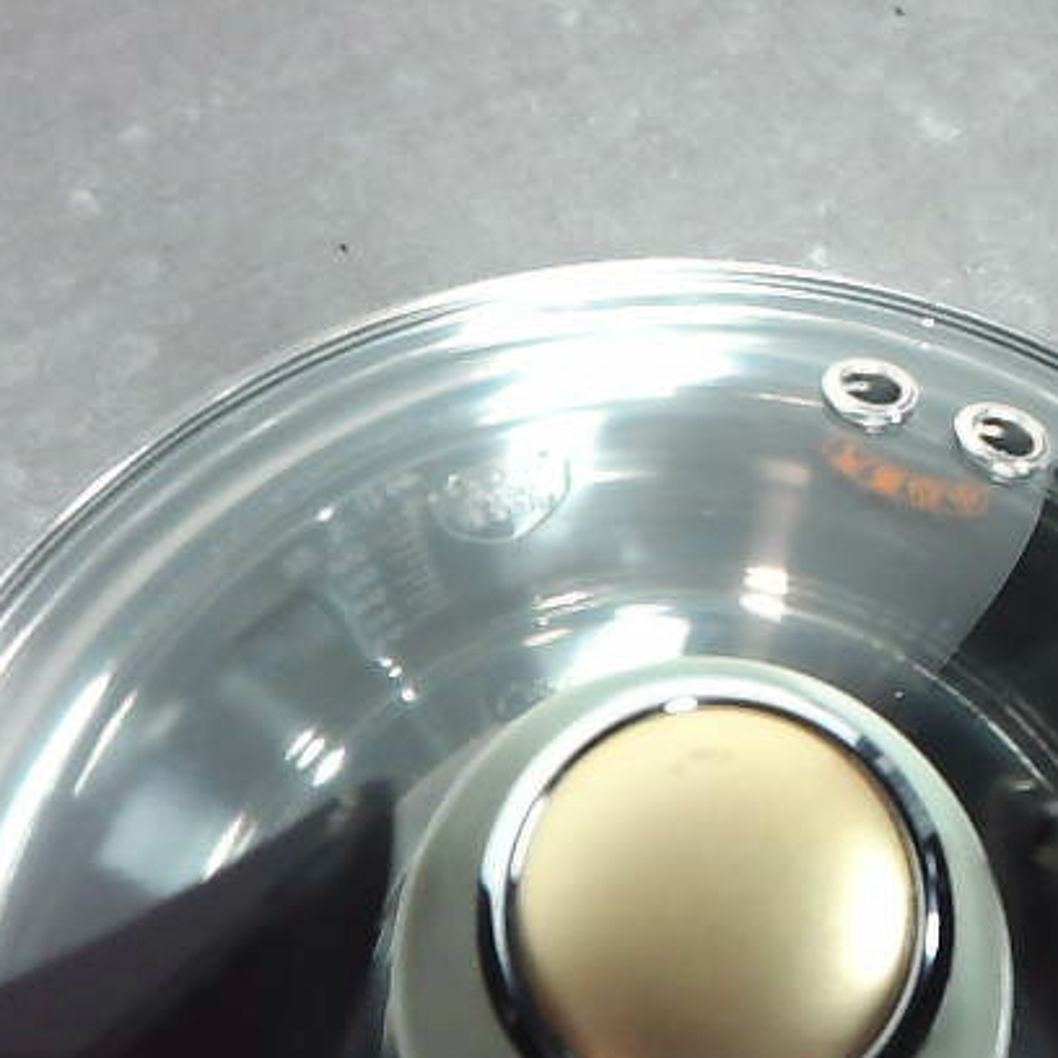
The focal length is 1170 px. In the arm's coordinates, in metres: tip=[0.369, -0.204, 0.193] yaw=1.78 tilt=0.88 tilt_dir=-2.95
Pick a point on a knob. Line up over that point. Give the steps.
Knob: pixel (717, 927)
Going straight down, the gripper lands at: (695, 812)
Error right in the picture: about 0.002 m
Error up in the picture: about -0.016 m
Picture right, in the arm's axes = (cos(yaw), sin(yaw)) = (cos(1.78), sin(1.78)) = (-0.208, 0.978)
Picture up, in the arm's axes = (-sin(yaw), cos(yaw)) = (-0.978, -0.208)
Move = error right * picture right + error up * picture up = 0.002 * (-0.208, 0.978) + (-0.016) * (-0.978, -0.208) = (0.015, 0.005) m
New position = tip + move = (0.369, -0.204) + (0.015, 0.005) = (0.384, -0.199) m
Distance to move = sqrt(0.015^2 + 0.005^2) = 0.016 m
Lined up before moving (within 0.02 m)? 0.016 < 0.02, so yes
